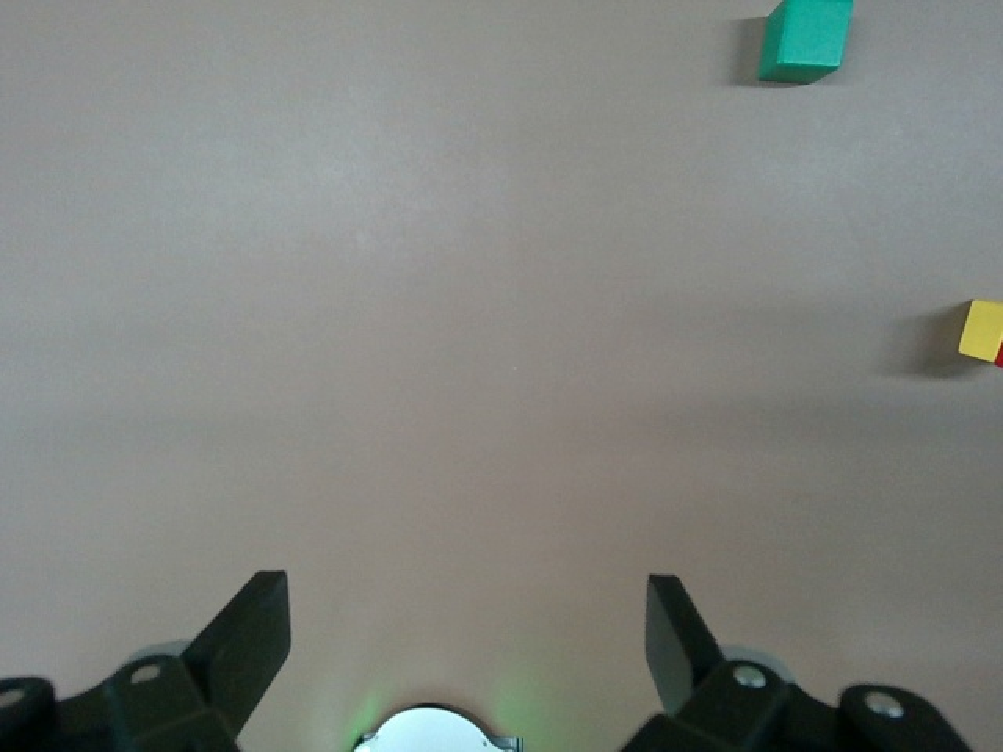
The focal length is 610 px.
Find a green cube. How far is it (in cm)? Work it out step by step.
Pixel: (806, 30)
Edge pixels: (764, 41), (845, 41)
Apparent span = 845 - 764 = 81 px
Actual span ≈ 6.0 cm
Depth = focal length × actual span / apparent span = 610 × 6.0 / 81 = 45.2 cm
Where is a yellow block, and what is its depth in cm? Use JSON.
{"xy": [980, 348], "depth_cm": 53.1}
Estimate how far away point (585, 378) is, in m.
0.590
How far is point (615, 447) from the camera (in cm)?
60.4
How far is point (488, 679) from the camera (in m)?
0.681
